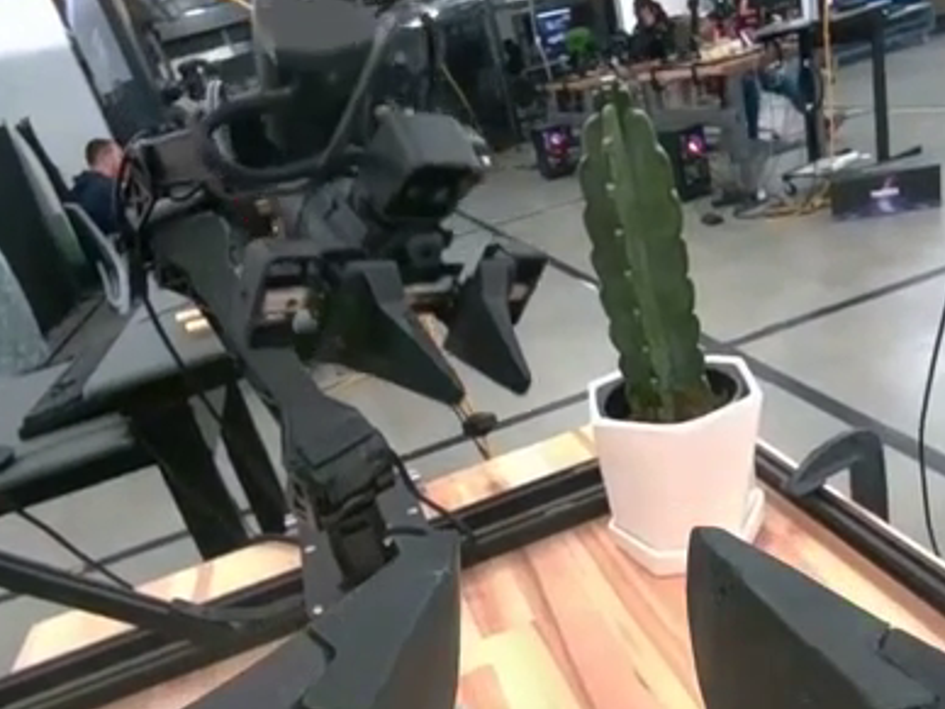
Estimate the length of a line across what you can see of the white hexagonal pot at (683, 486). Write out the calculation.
Physical size ≈ 11.6 cm
Opposite edges: (605, 481), (754, 454)
Size in pixels = √((754 − 605)² + (481 − 454)²) = 151 px
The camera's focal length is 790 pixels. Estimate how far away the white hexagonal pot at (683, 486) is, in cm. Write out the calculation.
Distance = focal length × physical size ÷ size in pixels = 790 × 11.6 ÷ 151 = 60.7 cm
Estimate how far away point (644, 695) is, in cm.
53.7
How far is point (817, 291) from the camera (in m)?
3.465
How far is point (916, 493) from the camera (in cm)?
204.6
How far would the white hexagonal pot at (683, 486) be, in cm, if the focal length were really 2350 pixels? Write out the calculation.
Distance = focal length × physical size ÷ size in pixels = 2350 × 11.6 ÷ 151 = 180.5 cm
